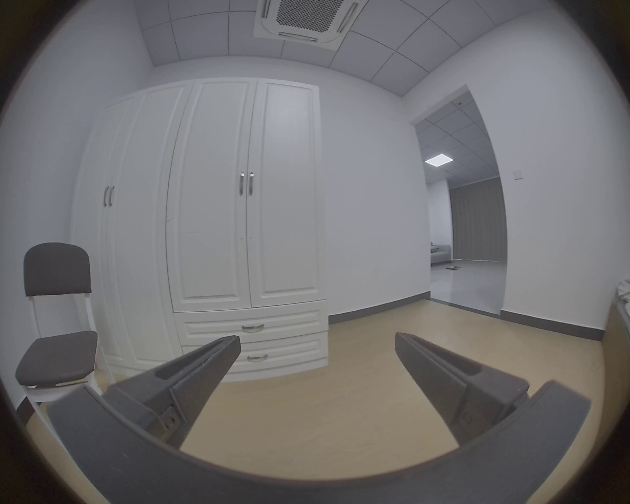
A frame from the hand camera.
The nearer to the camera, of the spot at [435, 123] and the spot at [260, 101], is the spot at [260, 101].
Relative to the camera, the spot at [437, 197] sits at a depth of 4.43 m.
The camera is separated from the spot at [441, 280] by 2.76 m.
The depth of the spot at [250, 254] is 0.78 m.
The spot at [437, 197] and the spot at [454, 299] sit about 4.05 m from each other.
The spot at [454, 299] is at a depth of 1.78 m.
